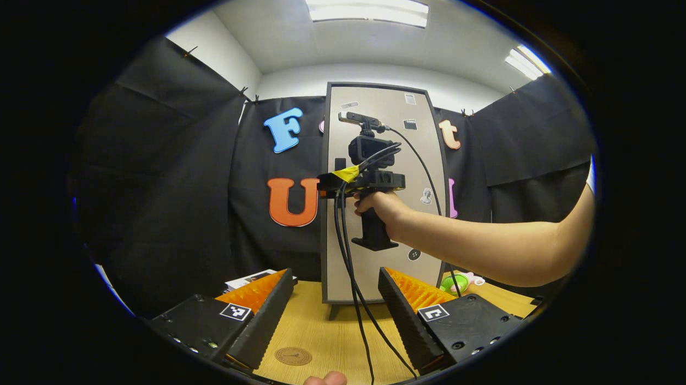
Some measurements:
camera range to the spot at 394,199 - 27.7 cm
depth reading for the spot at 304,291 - 67.9 cm
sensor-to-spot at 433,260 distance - 44.9 cm
